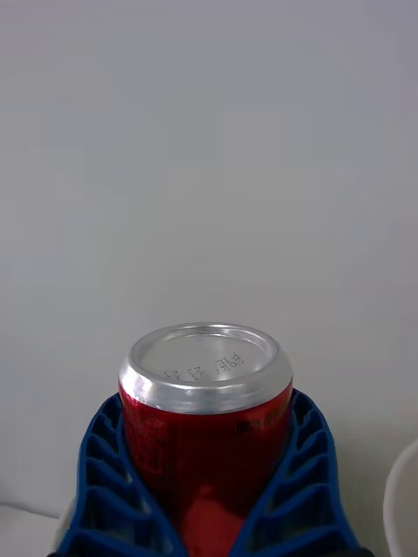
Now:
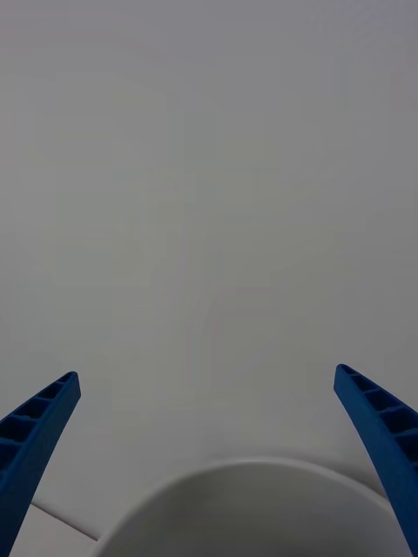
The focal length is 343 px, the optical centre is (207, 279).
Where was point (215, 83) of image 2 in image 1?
[134, 187]
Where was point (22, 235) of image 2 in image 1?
[21, 291]
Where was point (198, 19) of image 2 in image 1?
[119, 152]
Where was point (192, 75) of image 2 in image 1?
[120, 182]
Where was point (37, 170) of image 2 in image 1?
[29, 245]
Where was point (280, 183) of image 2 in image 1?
[178, 240]
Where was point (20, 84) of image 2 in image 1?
[13, 192]
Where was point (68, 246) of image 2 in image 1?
[55, 295]
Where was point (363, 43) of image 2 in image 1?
[206, 163]
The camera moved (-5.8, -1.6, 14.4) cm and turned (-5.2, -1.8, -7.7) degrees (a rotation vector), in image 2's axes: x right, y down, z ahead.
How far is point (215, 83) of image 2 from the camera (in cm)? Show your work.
Match in image 1: (134, 187)
Lens distortion: small
With the camera's turn undone = (134, 187) rotated by (5.2, 1.8, 7.7) degrees = (159, 145)
Shift in y = 145 - 83 = 62 px
Pixels from centre = 145 - 279 = -134 px
Depth = (focal length * move down - pixels from centre * move ahead) / shift = (343 * (-1.6) - (-134) * 14.4) / 62 = (-548.8 - (-1929.6)) / 62 = 1380.8 / 62 = 22.3 cm
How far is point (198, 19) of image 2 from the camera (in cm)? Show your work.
Match in image 1: (119, 152)
Lens distortion: small
With the camera's turn undone = (119, 152) rotated by (5.2, 1.8, 7.7) degrees = (148, 106)
Shift in y = 106 - 19 = 87 px
Pixels from centre = 106 - 279 = -173 px
Depth = (focal length * move down - pixels from centre * move ahead) / shift = (343 * (-1.6) - (-173) * 14.4) / 87 = (-548.8 - (-2491.2)) / 87 = 1942.4 / 87 = 22.3 cm
